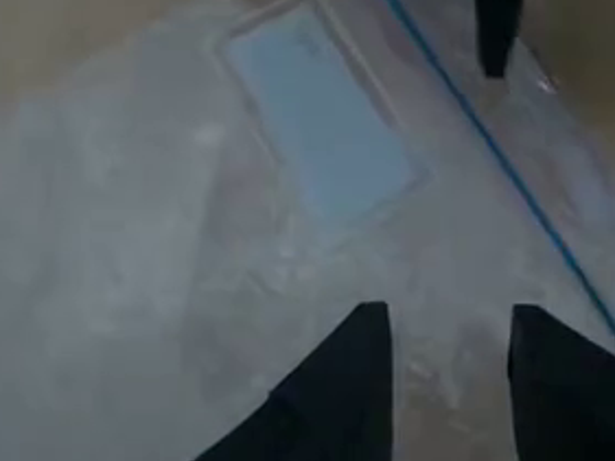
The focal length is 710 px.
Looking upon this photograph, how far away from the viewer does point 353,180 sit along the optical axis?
14.4 centimetres

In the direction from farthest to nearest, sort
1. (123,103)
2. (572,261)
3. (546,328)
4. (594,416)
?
1. (123,103)
2. (572,261)
3. (546,328)
4. (594,416)

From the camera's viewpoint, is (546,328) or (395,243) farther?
(395,243)

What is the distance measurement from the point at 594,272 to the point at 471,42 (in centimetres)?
5.3

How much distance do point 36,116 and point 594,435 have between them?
0.441 feet

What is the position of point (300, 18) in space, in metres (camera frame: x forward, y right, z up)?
(0.151, -0.001, 0.046)

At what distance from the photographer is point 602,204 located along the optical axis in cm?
13.5

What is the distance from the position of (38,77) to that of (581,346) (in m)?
0.13

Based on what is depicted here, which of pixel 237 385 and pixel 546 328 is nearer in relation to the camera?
pixel 546 328

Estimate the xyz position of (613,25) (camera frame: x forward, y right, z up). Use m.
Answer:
(0.140, 0.064, 0.043)

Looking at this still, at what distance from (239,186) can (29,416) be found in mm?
62

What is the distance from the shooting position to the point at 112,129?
0.15m

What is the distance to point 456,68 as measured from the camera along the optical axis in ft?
0.47

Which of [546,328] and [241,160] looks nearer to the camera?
[546,328]

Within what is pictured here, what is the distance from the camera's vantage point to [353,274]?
0.465 ft

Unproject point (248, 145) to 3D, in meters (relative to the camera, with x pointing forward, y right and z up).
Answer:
(0.149, -0.012, 0.018)

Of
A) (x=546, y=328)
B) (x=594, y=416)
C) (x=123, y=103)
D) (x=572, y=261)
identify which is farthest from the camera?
(x=123, y=103)

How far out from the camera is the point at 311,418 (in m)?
0.07

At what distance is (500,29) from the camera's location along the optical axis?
0.12m

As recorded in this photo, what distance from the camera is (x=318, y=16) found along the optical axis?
151mm

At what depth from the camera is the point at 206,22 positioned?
155 millimetres

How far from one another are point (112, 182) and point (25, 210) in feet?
0.07

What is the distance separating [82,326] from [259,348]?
0.04 meters
